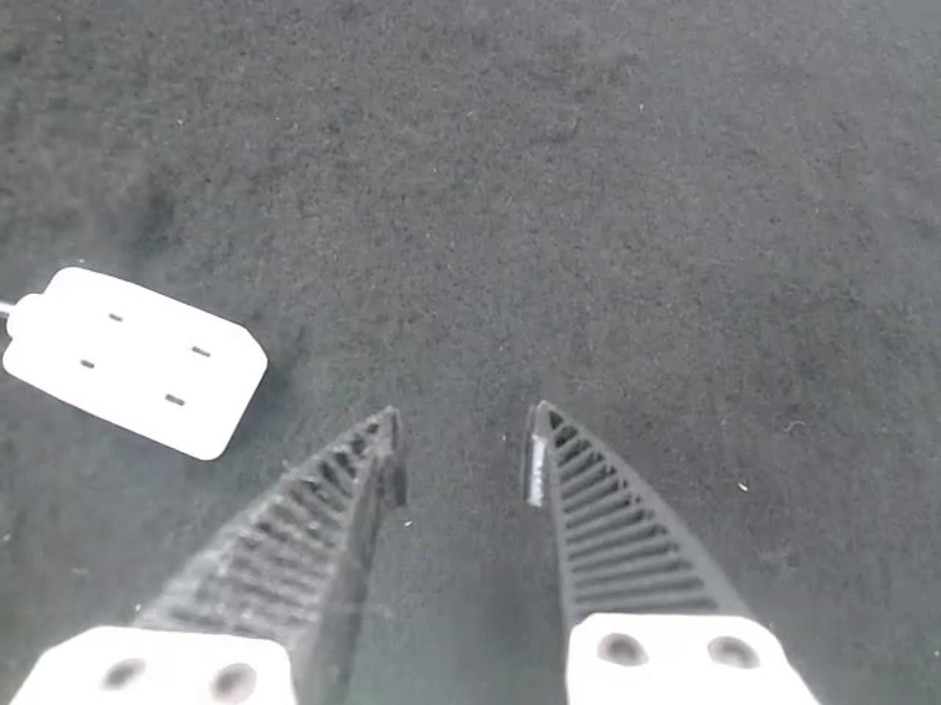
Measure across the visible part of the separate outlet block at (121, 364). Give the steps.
Actual span ≈ 3.1 cm
Endpoints: (99, 417), (152, 291)
Span in the image = √((152 − 99)² + (417 − 291)²) = 137 px
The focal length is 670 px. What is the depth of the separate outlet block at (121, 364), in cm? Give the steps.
Depth = focal length × actual span / span in the image = 670 × 3.1 / 137 = 15.2 cm
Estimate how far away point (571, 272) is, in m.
0.187
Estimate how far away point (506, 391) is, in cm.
17.3
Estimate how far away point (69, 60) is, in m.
0.197
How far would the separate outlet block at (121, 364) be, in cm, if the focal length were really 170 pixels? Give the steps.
Depth = focal length × actual span / span in the image = 170 × 3.1 / 137 = 3.8 cm
